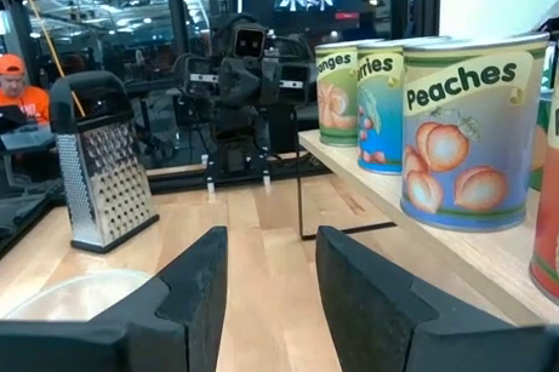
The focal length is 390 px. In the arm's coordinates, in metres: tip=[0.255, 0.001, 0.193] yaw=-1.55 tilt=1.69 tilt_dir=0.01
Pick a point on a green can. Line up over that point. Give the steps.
Green can: at (336, 53)
Spot straight below the gripper: below the image
Error right in the image: about 0.092 m
Error up in the image: about 0.288 m
Image right, in the arm's axes = (cos(yaw), sin(yaw)) = (cos(-1.55), sin(-1.55)) = (0.021, -1.000)
Image up, in the arm's axes = (-sin(yaw), cos(yaw)) = (1.000, 0.021)
Move = error right * image right + error up * image up = 0.092 * (0.021, -1.000) + 0.288 * (1.000, 0.021) = (0.290, -0.086) m
New position = tip + move = (0.255, 0.001) + (0.290, -0.086) = (0.545, -0.085) m
Distance to move = sqrt(0.290^2 + (-0.086)^2) = 0.302 m
Lined up to begin with (within 0.02 m)? 0.302 >= 0.02, so no
